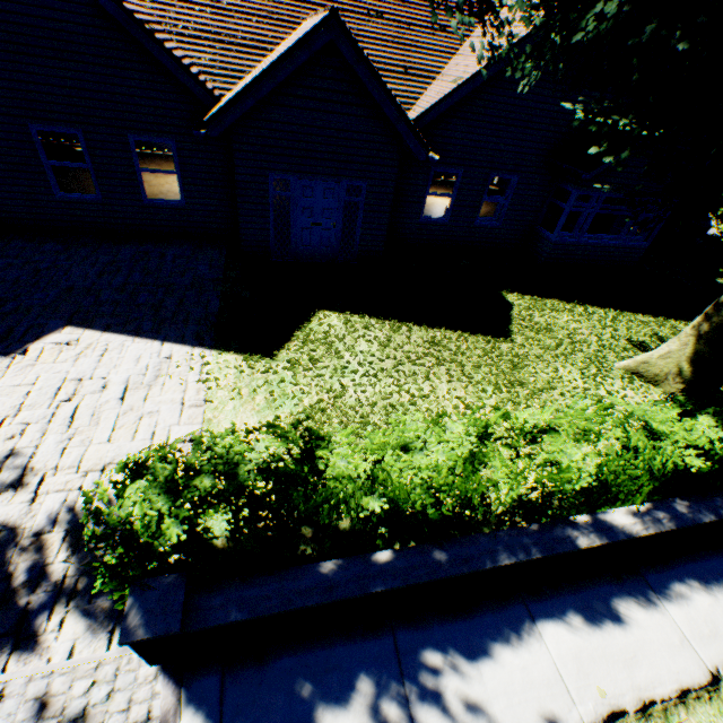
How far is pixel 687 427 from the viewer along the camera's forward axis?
15.1 feet

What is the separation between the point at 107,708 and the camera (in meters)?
3.22

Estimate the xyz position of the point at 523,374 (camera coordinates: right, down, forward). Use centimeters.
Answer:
(349, 28, 779)

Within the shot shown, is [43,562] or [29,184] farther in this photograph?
[29,184]

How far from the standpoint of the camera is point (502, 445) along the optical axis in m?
4.19

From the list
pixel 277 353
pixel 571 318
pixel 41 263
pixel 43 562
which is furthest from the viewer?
pixel 571 318

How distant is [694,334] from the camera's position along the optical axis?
289 inches

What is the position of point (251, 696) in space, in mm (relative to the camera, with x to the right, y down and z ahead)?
(-1021, 3105, 3352)

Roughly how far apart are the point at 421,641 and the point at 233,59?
12.1m

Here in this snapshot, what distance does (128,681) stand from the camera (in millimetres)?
3371

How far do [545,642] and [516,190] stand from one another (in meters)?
12.1

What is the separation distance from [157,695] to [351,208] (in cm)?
1491

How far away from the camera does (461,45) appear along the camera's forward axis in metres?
10.8

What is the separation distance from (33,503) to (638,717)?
23.3 feet

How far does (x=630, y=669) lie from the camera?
3.92 m

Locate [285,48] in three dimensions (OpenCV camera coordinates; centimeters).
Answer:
(-160, -658, 758)

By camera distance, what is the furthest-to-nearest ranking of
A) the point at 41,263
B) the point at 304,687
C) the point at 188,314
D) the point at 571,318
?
the point at 571,318
the point at 41,263
the point at 188,314
the point at 304,687

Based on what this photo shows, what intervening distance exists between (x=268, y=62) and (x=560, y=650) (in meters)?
11.0

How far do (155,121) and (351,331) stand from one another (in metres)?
7.01

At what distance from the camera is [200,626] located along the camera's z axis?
315 centimetres

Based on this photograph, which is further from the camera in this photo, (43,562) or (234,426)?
(43,562)

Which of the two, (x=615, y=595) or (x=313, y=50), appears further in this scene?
(x=313, y=50)

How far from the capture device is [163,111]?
8.62 metres
